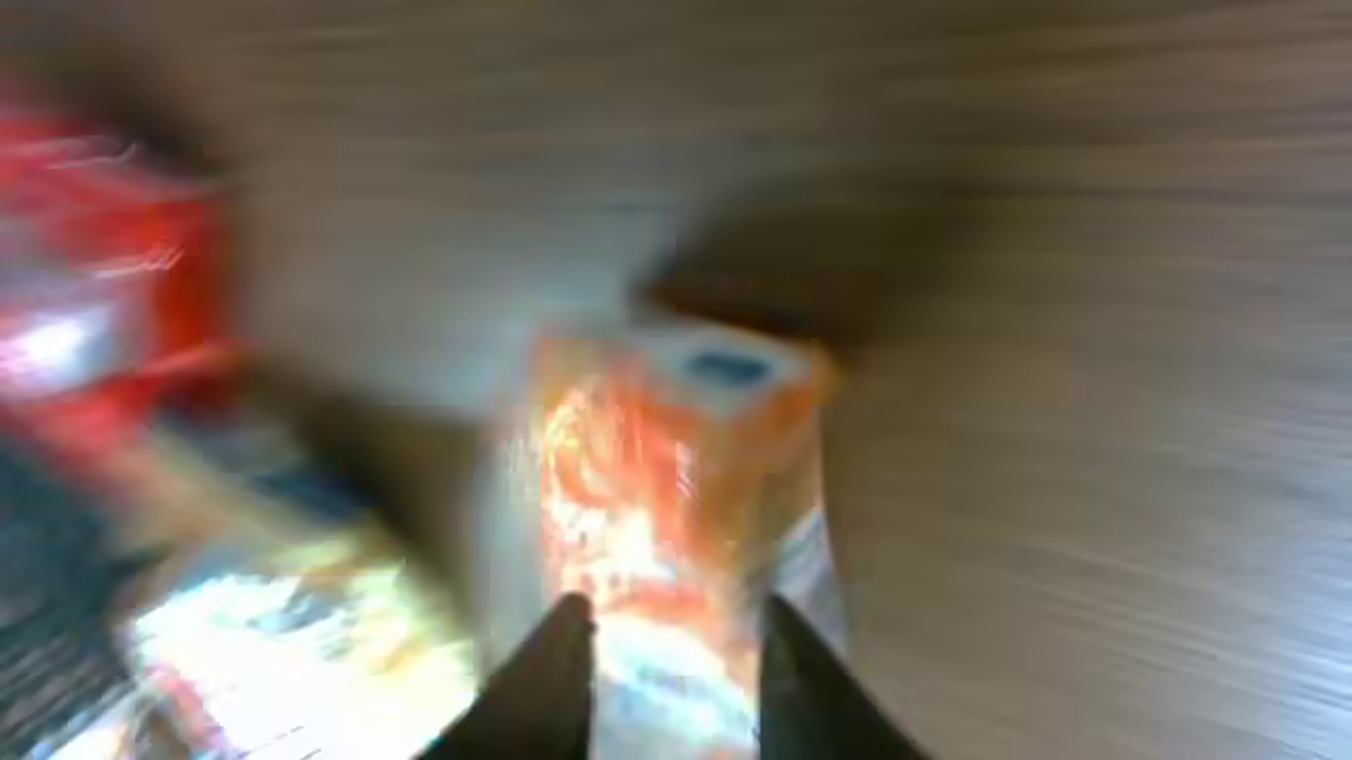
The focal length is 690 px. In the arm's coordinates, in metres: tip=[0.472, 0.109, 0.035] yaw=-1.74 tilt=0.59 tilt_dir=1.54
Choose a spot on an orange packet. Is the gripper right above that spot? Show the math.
Orange packet: pixel (666, 465)
Spot straight below the gripper: (691, 601)
Error right in the image ≈ -0.007 m
Error up in the image ≈ 0.019 m
Image right, in the arm's axes = (cos(yaw), sin(yaw)) = (cos(-1.74), sin(-1.74)) = (-0.168, -0.986)
Image up, in the arm's axes = (-sin(yaw), cos(yaw)) = (0.986, -0.168)
Move = error right × image right + error up × image up = -0.007 × (-0.168, -0.986) + 0.019 × (0.986, -0.168) = (0.020, 0.004) m
Target = tip + move = (0.472, 0.109) + (0.020, 0.004) = (0.492, 0.113) m
Length of the move = √(0.020² + 0.004²) = 0.02040 m
Lined up (within 0.02 m)? 0.02040 ≥ 0.02, so no
